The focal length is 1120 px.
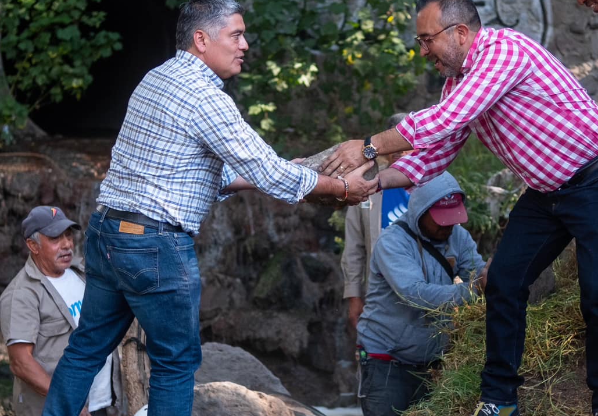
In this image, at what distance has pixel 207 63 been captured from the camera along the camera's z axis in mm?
4498

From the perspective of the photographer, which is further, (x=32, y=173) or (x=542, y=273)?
(x=32, y=173)

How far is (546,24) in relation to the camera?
1053 cm

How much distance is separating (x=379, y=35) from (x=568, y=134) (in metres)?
6.20

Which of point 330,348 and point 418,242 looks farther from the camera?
point 330,348

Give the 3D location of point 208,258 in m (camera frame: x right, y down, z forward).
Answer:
(-0.82, 0.46, 10.33)

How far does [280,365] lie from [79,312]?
13.7 ft

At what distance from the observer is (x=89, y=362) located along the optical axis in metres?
4.54

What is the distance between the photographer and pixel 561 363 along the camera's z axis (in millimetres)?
5308

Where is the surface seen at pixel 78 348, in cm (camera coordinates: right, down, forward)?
(-88, 56, 454)

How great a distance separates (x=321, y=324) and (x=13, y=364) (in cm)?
451

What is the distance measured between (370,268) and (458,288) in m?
0.51

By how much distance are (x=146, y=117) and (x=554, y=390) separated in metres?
2.28

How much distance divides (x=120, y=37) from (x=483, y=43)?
8.00 metres

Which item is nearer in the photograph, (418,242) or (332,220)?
(418,242)

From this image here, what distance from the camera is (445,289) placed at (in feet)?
18.3

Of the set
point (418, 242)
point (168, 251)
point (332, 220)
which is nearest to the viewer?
point (168, 251)

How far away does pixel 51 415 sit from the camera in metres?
4.52

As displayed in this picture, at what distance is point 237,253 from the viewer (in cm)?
1034

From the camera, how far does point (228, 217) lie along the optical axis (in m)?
10.4

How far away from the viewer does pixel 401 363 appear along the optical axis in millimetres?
5773

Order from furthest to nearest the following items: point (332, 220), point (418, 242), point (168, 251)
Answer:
point (332, 220) > point (418, 242) > point (168, 251)

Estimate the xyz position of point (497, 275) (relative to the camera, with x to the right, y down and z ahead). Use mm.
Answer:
(831, 283, 4667)
